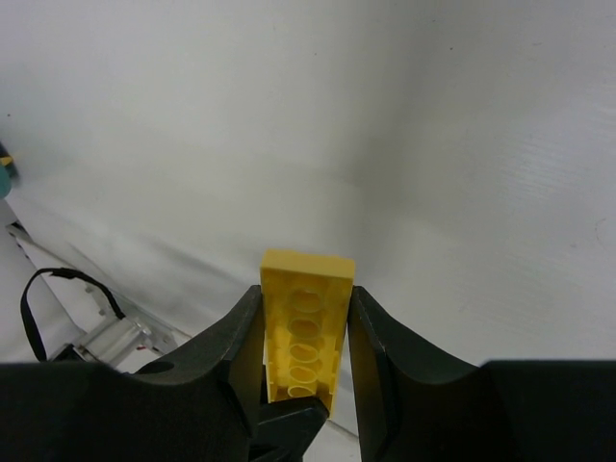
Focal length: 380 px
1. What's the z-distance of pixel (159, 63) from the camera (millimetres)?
Pixel (159, 63) sits about 242 millimetres away.
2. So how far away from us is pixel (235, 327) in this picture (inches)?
That's 3.8 inches.
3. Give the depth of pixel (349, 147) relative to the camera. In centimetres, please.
Looks like 20.5 centimetres.
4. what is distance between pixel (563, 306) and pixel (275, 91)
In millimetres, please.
190 millimetres or so.
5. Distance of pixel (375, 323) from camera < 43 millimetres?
no
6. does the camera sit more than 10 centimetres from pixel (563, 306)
yes
